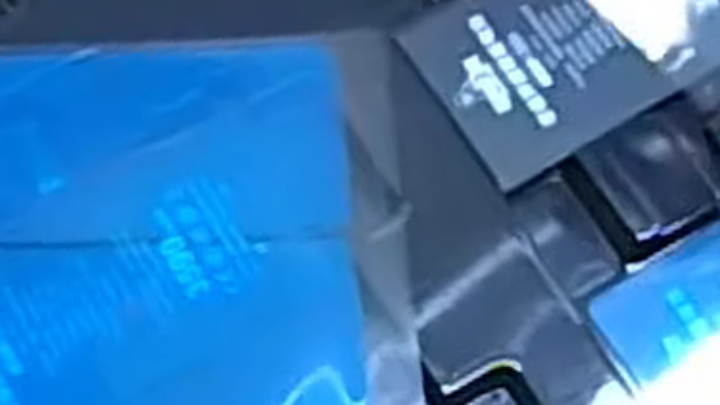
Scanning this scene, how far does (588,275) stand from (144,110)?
97mm

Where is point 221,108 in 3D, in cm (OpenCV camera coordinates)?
(-2.9, -1.9, 31.7)

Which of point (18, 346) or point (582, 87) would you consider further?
point (582, 87)

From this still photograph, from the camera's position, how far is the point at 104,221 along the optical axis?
1.011ft

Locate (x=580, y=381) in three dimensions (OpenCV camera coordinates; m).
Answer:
(0.043, 0.035, 0.298)

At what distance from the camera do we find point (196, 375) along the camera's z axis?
0.295m

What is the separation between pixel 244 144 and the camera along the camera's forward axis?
12.37 inches

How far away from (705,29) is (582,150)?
40 millimetres

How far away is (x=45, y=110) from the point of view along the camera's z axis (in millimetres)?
313

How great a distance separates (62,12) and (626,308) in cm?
13.2

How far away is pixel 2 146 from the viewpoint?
0.309 metres

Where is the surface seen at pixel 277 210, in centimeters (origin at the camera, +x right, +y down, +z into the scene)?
(-1.7, 0.2, 30.9)

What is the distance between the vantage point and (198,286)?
30.3cm

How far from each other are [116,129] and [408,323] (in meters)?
0.073

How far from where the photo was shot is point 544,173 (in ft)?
1.042

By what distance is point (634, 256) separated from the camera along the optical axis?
312 mm

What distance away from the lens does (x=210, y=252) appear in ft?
1.006

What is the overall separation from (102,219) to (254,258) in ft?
0.105
